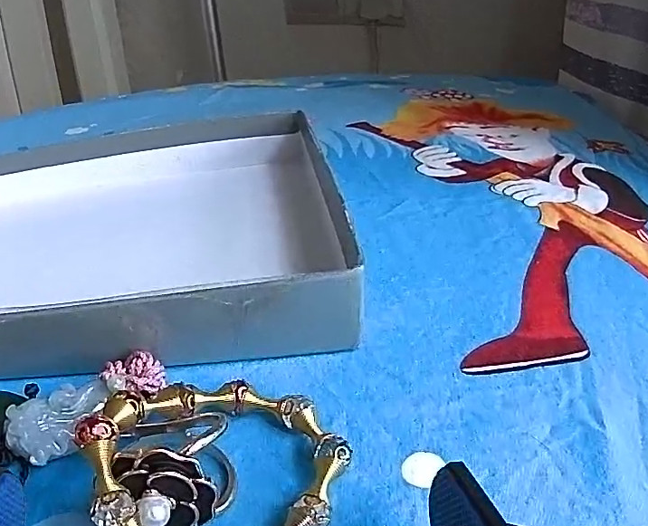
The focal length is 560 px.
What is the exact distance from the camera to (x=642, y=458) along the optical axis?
0.472ft

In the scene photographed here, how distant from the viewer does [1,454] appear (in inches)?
5.40

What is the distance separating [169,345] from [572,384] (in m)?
0.135

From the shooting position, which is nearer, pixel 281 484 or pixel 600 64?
pixel 281 484

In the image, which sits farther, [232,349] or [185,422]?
[232,349]

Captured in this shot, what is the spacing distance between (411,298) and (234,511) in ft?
0.362

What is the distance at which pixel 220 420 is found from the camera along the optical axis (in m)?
0.154

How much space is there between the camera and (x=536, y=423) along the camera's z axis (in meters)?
0.158

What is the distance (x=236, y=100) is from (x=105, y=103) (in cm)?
13.3

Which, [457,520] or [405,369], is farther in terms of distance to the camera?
[405,369]

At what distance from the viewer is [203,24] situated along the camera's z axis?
2.383 ft

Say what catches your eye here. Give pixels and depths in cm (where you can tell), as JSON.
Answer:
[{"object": "white jade pendant", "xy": [52, 426], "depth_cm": 14.2}, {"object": "gold bamboo-link bracelet", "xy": [304, 435]}, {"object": "black flower brooch", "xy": [166, 485], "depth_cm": 11.7}]

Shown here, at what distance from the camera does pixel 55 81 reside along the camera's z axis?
31.92 inches

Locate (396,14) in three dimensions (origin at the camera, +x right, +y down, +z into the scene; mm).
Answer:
(118, -367, 767)

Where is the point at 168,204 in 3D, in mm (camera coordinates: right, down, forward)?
(-79, -31, 279)

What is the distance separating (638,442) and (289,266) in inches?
5.83

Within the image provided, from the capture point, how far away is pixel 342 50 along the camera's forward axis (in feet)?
2.629

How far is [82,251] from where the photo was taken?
245 millimetres
